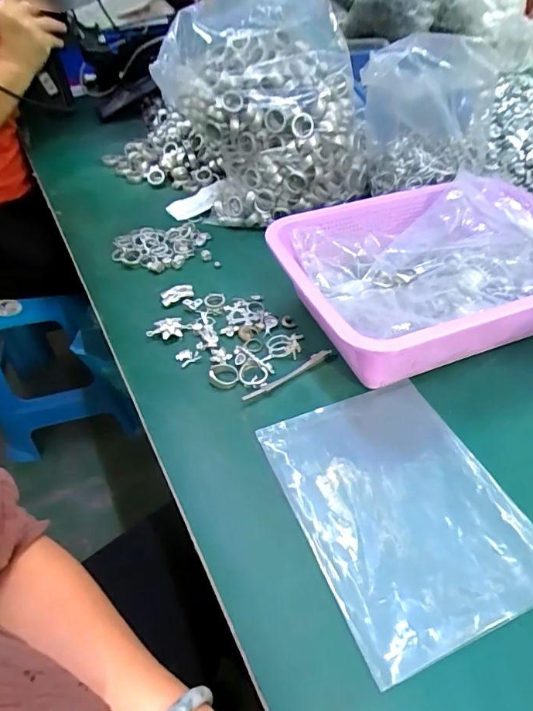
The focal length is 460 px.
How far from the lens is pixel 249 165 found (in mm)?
598

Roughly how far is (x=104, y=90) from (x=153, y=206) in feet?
1.760

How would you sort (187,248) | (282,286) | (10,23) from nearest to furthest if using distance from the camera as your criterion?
(282,286), (187,248), (10,23)

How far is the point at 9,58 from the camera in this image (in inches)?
30.20

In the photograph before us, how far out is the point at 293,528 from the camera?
32.0 cm

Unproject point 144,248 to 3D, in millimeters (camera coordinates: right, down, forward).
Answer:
(-148, -129, 590)

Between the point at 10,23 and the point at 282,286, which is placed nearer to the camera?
the point at 282,286

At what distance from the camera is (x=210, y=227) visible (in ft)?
2.111

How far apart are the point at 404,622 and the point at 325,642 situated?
0.160 feet

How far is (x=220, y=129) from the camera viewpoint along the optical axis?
22.35 inches

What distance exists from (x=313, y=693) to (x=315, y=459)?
155mm

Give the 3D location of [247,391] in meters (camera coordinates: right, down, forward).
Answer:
(-0.016, 0.033, 0.417)

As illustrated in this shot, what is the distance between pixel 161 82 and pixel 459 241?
380mm

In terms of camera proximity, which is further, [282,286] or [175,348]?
[282,286]

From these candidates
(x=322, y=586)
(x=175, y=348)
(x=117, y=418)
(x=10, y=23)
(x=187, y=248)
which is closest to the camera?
(x=322, y=586)

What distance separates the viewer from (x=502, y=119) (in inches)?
32.71

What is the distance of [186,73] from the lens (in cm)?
56.1

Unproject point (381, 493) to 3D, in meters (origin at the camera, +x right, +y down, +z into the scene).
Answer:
(0.086, 0.103, 0.330)

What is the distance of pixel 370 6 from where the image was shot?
1247 mm

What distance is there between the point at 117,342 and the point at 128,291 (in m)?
0.087

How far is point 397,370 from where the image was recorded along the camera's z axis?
15.32 inches

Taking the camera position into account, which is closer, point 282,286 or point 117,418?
point 282,286

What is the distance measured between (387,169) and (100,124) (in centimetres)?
60.9
